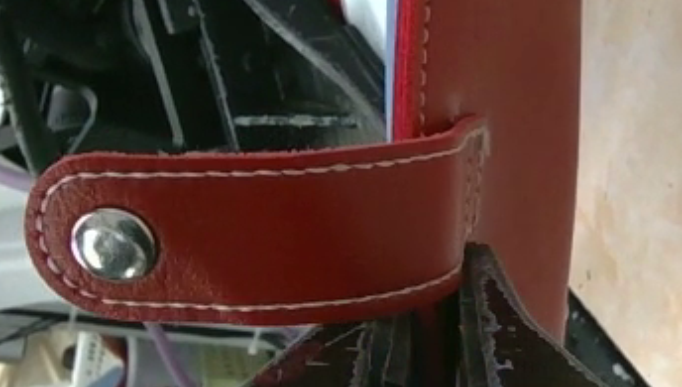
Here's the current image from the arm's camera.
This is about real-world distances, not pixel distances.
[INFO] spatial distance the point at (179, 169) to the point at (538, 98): 8.0 centimetres
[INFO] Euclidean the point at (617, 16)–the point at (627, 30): 1.3 centimetres
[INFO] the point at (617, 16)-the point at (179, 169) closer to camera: The point at (179, 169)
